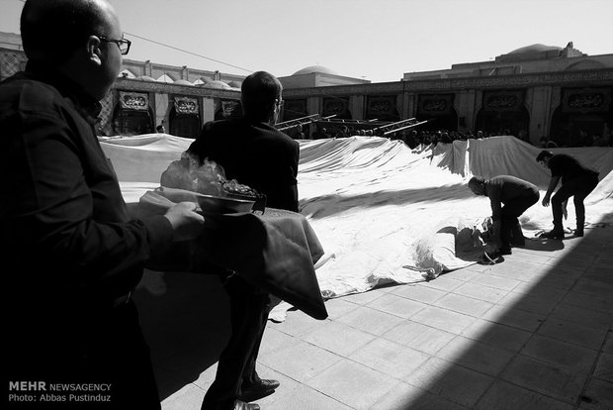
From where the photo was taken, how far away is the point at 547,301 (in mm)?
4043

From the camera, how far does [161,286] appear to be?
298 cm

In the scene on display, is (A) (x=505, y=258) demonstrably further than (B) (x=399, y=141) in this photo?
No

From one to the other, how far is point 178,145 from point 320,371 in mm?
6479

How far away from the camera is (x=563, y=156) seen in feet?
22.5

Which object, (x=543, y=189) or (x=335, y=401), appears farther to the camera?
(x=543, y=189)

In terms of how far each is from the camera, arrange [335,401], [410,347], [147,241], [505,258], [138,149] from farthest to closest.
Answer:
[138,149] > [505,258] > [410,347] > [335,401] > [147,241]

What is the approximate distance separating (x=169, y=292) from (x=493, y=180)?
14.7 feet

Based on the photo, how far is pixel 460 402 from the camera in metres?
2.42

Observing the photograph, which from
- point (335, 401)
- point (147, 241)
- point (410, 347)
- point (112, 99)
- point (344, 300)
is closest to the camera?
point (147, 241)

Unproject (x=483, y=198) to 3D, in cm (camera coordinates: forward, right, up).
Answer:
(905, 358, 13)

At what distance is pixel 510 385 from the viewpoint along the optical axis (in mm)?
2602

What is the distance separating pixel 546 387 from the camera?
259 centimetres

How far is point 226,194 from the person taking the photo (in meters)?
1.70

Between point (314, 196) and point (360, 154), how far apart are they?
387cm

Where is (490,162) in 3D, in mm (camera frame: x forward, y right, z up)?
(12602, 5173, 1179)

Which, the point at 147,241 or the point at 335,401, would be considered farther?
the point at 335,401

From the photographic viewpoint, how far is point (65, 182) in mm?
877

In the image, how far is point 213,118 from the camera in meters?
26.5

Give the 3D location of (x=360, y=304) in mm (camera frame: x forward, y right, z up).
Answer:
(3902, 468, -863)

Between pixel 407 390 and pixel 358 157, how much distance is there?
30.4ft

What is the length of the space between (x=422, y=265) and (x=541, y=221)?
144 inches

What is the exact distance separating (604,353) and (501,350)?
702 millimetres
